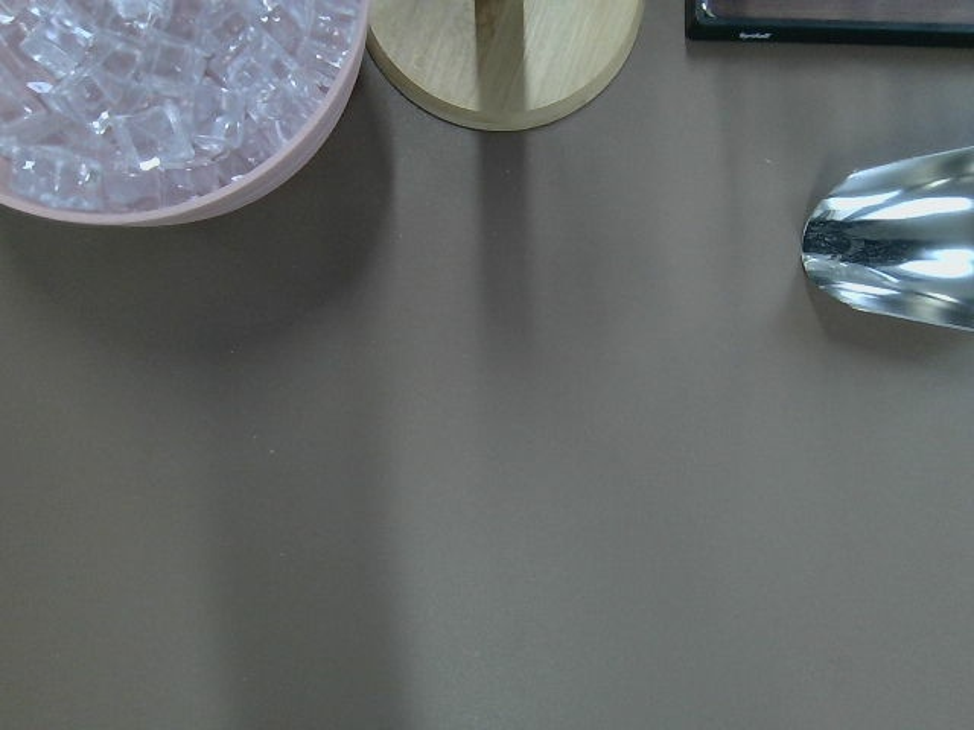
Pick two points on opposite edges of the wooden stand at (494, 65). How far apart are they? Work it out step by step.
Physical size ≈ 12.8 cm
Edges: (378, 65), (623, 65)
Size in the image = 623 - 378 = 245 px
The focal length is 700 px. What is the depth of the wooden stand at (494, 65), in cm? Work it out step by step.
Depth = focal length * physical size / size in the image = 700 * 12.8 / 245 = 36.6 cm
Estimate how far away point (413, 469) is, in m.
0.36
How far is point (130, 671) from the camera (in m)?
0.36
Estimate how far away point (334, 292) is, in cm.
36.5
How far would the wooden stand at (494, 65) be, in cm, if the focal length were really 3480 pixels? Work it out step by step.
Depth = focal length * physical size / size in the image = 3480 * 12.8 / 245 = 181.8 cm
